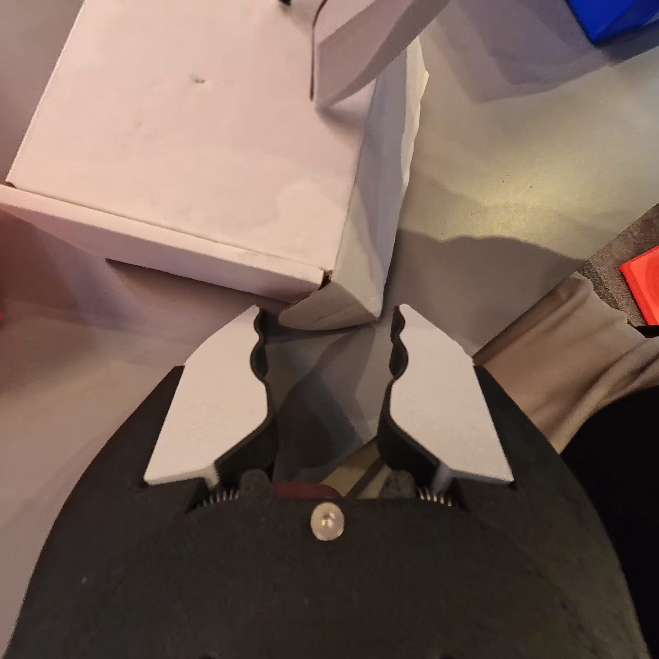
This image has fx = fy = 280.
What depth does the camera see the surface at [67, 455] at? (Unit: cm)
roughly 12.3 cm
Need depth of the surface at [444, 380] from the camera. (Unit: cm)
roughly 8.3 cm
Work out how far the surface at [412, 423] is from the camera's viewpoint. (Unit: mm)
roughly 71 mm
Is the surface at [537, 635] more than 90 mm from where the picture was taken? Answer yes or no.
no
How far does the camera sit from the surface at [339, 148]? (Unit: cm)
roughly 10.6 cm
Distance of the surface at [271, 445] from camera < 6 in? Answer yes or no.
yes
